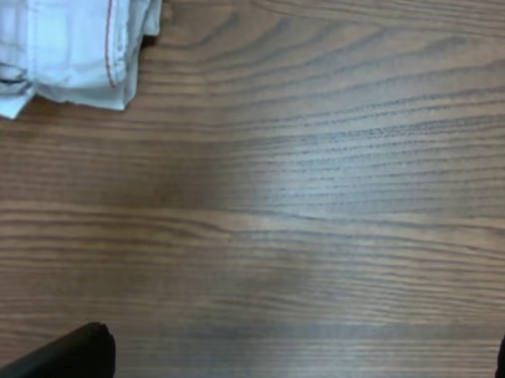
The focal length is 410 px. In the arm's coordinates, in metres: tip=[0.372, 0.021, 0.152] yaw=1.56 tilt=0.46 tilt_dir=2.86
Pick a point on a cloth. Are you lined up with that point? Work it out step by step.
Cloth: at (18, 39)
Spot straight below the gripper: (273, 255)
Error right in the picture ≈ -0.108 m
Error up in the picture ≈ 0.099 m
Picture right, in the arm's axes = (cos(yaw), sin(yaw)) = (cos(1.56), sin(1.56)) = (0.011, 1.000)
Picture up, in the arm's axes = (-sin(yaw), cos(yaw)) = (-1.000, 0.011)
Move = error right × picture right + error up × picture up = -0.108 × (0.011, 1.000) + 0.099 × (-1.000, 0.011) = (-0.100, -0.107) m
New position = tip + move = (0.372, 0.021) + (-0.100, -0.107) = (0.272, -0.086) m
Distance to move = √((-0.100)² + (-0.107)²) = 0.146 m
Lined up (within 0.02 m)? 0.146 ≥ 0.02, so no
